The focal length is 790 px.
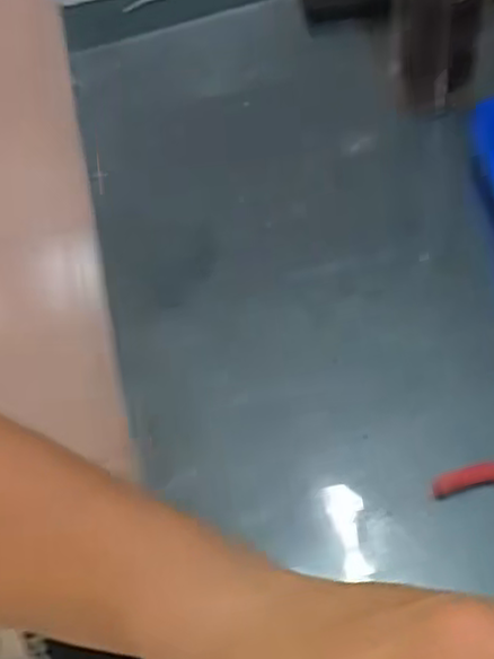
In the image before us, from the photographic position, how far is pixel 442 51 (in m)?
0.559

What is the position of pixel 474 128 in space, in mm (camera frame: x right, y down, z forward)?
(155, -137, 537)

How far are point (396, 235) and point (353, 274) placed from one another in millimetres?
58

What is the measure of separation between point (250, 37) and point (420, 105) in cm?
17.0

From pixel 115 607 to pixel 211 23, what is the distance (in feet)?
1.698

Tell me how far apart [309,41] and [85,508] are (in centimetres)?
49.5

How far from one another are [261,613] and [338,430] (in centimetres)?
21.3

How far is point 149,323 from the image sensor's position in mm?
491

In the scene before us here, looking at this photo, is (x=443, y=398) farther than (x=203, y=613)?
Yes

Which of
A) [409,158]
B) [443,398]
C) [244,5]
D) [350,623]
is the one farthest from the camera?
[244,5]

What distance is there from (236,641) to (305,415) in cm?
22.1

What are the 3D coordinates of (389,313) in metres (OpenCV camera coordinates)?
(0.087, -0.010, 0.478)

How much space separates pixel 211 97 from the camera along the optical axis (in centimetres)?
68.0

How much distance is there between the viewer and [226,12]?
26.51 inches

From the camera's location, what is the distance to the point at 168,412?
1.467 ft

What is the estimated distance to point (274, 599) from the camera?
0.232 meters

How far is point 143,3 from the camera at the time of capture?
69.5cm

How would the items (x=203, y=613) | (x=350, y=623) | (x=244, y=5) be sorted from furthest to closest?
(x=244, y=5)
(x=203, y=613)
(x=350, y=623)

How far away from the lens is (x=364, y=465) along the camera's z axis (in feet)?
1.394

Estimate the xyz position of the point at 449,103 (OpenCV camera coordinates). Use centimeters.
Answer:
(14.5, -16.1, 56.6)

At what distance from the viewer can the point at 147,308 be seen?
49.9 cm

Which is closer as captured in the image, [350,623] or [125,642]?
[350,623]

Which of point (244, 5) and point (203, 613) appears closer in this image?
point (203, 613)
